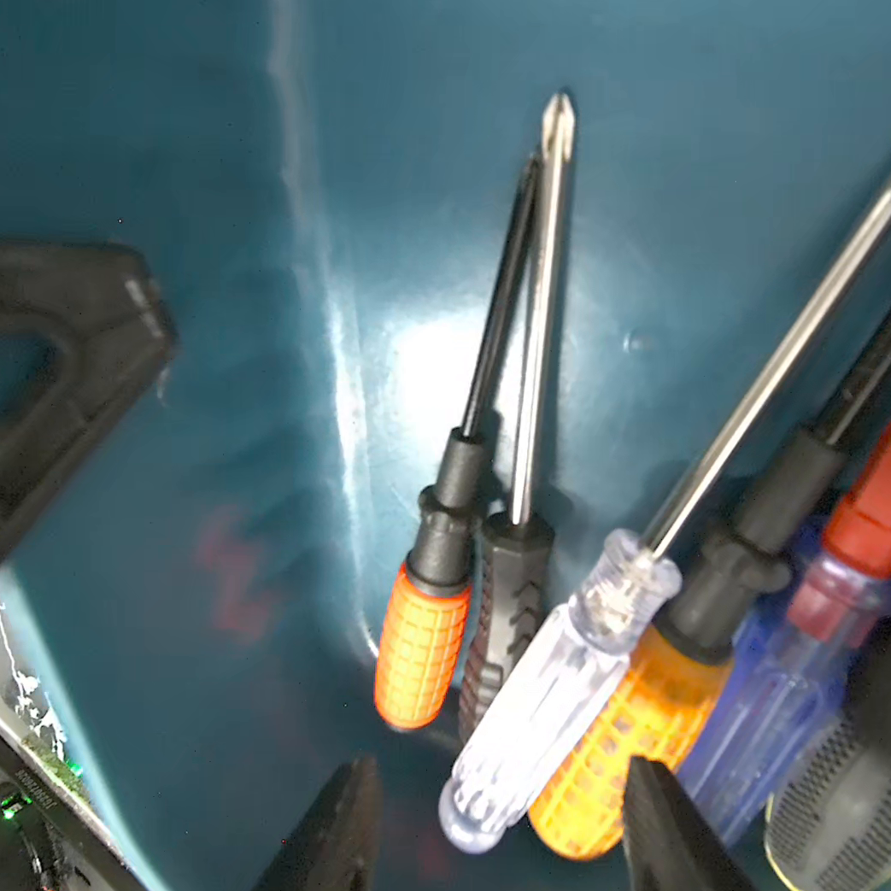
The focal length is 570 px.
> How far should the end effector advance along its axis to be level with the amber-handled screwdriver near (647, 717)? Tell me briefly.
Approx. 16 millimeters.
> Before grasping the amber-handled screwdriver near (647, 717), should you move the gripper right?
Yes.
